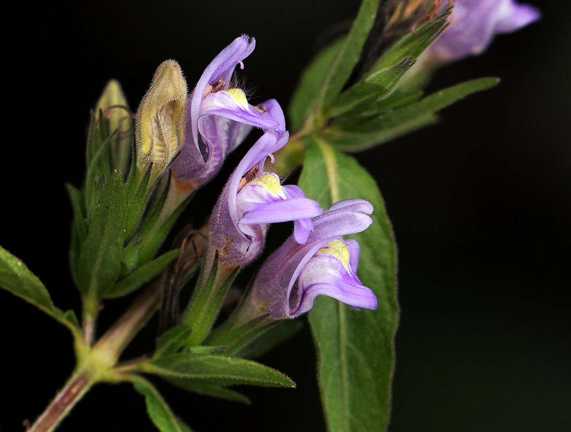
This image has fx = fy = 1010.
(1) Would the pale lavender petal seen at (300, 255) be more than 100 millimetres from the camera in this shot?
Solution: No
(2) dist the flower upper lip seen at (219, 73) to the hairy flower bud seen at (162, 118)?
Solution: About 6 millimetres
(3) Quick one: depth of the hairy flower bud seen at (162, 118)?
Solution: About 81 millimetres
